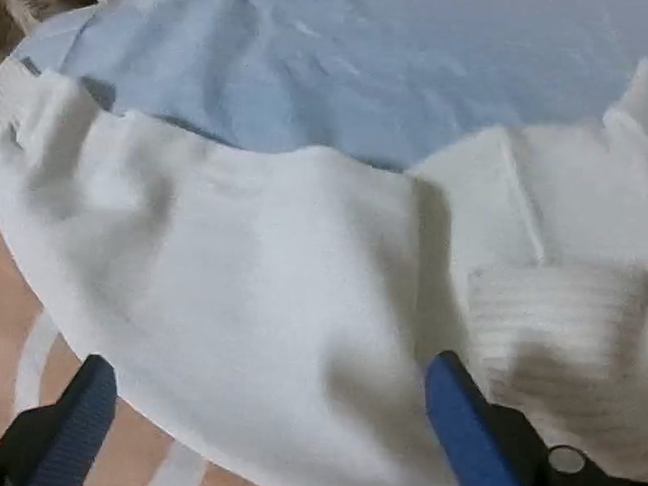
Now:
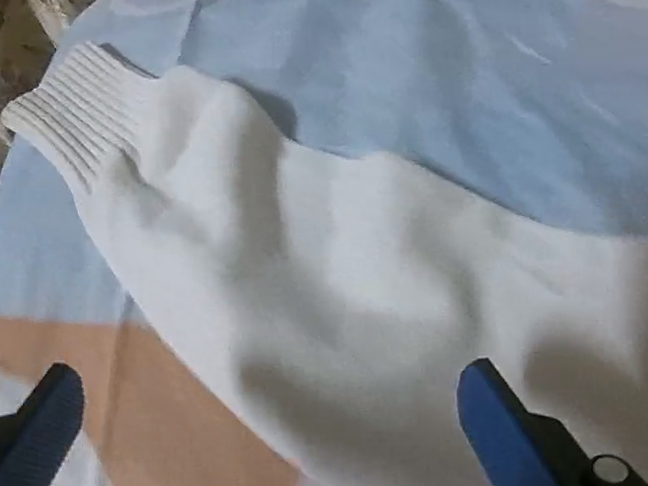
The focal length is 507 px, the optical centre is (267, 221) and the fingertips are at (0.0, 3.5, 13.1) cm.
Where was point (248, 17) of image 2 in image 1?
[112, 33]
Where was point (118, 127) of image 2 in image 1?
[12, 111]
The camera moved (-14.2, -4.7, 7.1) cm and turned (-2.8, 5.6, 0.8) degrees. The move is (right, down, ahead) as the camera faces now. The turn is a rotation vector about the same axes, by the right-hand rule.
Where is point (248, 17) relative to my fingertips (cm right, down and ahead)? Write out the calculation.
In image 1: (112, 33)
Lens distortion: too large to triangulate
Depth by eye ≈ 25.6 cm
Right of the camera ≈ -1.0 cm
Down from the camera ≈ -10.9 cm
Offset = (right, down, depth) − fingertips = (-1.0, -10.9, 25.6) − (0.0, 3.5, 13.1) = (-1.0, -14.4, 12.5) cm
Between the fingers? no
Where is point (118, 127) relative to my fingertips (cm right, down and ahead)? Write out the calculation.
In image 1: (12, 111)
Lens distortion: too large to triangulate
Depth by eye ≈ 23.1 cm
Right of the camera ≈ -7.1 cm
Down from the camera ≈ -4.5 cm
Offset = (right, down, depth) − fingertips = (-7.1, -4.5, 23.1) − (0.0, 3.5, 13.1) = (-7.1, -8.0, 10.0) cm
Between the fingers? no
